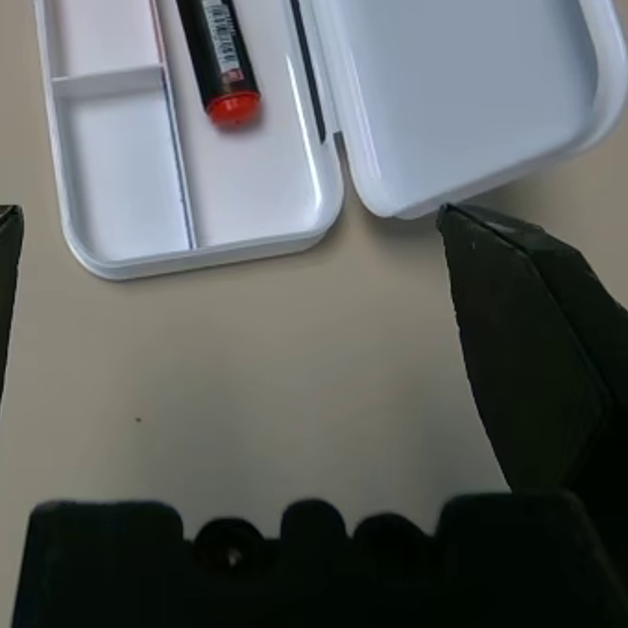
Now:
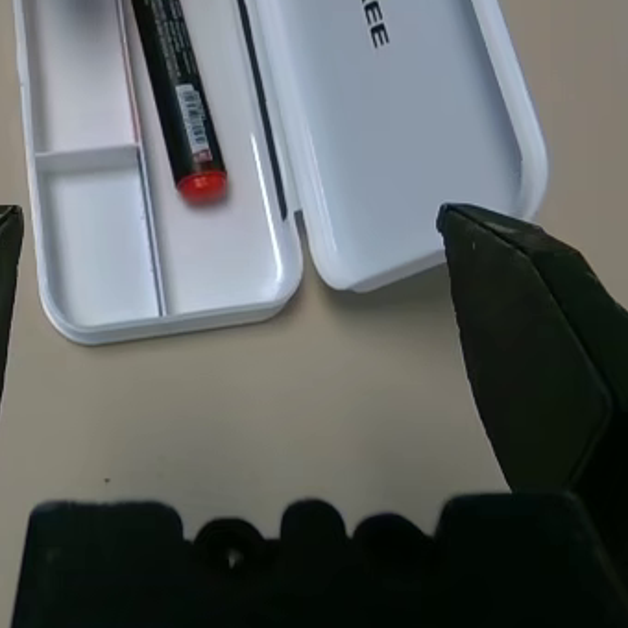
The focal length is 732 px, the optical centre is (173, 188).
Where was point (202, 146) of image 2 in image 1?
[232, 65]
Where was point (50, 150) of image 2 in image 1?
[69, 74]
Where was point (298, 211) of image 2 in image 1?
[337, 133]
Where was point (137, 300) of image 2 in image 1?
[166, 231]
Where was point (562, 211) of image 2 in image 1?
out of view
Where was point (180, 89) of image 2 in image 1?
[206, 3]
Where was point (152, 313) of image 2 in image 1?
[182, 245]
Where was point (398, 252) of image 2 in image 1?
[449, 175]
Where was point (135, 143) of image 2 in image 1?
[160, 63]
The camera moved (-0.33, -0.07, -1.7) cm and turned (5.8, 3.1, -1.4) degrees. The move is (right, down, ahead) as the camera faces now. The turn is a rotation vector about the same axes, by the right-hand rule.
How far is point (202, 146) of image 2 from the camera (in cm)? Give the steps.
Same point in image 1: (232, 65)
Lens distortion: small
With the camera's turn undone = (232, 65) rotated by (-5.8, -3.1, 1.4) degrees = (194, 141)
Disparity in x = 194 - 202 = -8 px, too small to triangulate
Depth by eye ≈ 24.4 cm
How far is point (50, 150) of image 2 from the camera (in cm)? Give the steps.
Same point in image 1: (69, 74)
Lens distortion: small
With the camera's turn undone = (69, 74) rotated by (-5.8, -3.1, 1.4) degrees = (31, 145)
Disparity in x = 31 - 50 = -19 px
Pixels from centre = 31 - 173 = -142 px
Depth = (focal length · move right - pixels from centre · move ahead) / disparity = (732 · (-0.33) - (-142) · (-1.7)) / (-19) = (-241.56 - 241.4) / (-19) = -482.96 / (-19) = 25.4 cm
